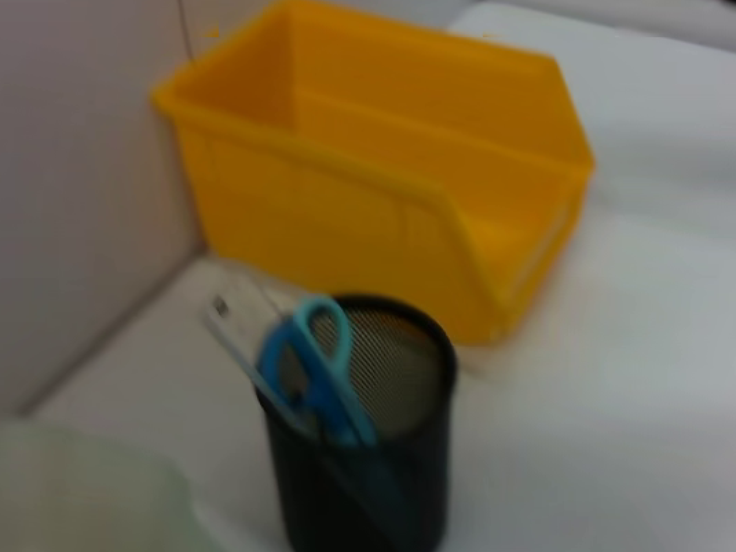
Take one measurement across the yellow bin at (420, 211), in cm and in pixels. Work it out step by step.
Physical size ≈ 24.8 cm
Opposite edges: (171, 80), (574, 224)
Size in pixels = √((574 - 171)² + (224 - 80)²) = 428 px
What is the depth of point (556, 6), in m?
0.779
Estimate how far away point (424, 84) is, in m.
0.518
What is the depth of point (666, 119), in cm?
63.7
